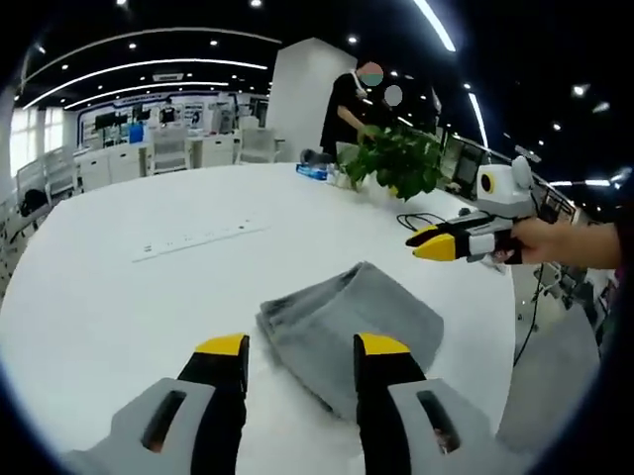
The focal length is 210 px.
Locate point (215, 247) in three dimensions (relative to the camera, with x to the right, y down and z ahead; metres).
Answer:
(-0.175, 0.013, 0.357)

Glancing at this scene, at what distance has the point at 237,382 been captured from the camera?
6.3 cm

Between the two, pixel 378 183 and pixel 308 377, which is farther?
pixel 378 183

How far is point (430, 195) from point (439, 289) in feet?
3.352

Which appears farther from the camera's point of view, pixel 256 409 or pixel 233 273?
pixel 233 273

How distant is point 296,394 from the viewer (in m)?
0.171

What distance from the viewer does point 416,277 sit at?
1.248 ft

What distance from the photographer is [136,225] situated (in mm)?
364

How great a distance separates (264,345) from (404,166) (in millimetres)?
636

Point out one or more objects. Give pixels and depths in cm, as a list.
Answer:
- table (150, 287): 24.1 cm

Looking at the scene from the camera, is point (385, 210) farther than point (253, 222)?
Yes

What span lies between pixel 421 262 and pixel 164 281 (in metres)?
0.506

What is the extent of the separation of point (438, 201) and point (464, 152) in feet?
18.525

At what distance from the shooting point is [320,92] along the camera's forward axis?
8.196 feet

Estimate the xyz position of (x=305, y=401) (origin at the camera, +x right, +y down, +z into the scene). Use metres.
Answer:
(-0.006, 0.161, 0.165)

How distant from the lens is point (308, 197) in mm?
668

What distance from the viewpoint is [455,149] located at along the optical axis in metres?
4.720

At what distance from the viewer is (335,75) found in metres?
2.374
